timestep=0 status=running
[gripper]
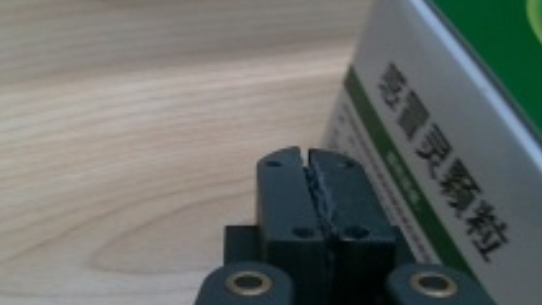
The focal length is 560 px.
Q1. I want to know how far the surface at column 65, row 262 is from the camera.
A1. 141 millimetres

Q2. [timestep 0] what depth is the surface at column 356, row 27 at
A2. 234 millimetres

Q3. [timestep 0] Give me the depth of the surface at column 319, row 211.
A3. 90 millimetres

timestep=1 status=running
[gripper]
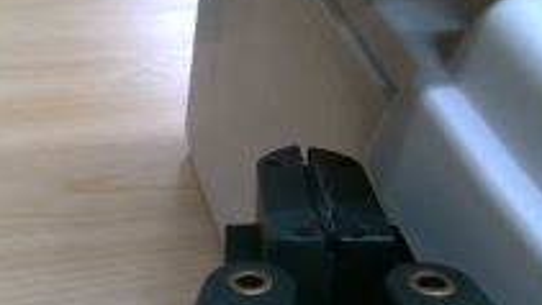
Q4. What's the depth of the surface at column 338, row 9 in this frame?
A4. 105 millimetres

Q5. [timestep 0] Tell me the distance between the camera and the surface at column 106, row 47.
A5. 200 millimetres

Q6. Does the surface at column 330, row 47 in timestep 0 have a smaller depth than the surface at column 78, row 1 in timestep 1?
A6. Yes

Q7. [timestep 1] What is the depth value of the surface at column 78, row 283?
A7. 183 millimetres

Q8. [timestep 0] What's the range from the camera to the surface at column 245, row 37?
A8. 217 millimetres

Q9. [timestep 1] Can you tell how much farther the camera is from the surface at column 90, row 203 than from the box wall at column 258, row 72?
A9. 47 millimetres

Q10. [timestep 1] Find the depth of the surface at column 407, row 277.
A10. 74 millimetres

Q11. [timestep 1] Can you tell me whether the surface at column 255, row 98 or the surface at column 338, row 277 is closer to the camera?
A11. The surface at column 338, row 277

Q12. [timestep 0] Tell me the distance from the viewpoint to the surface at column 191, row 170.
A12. 169 millimetres

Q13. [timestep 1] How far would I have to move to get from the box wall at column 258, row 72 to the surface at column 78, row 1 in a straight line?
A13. 166 millimetres

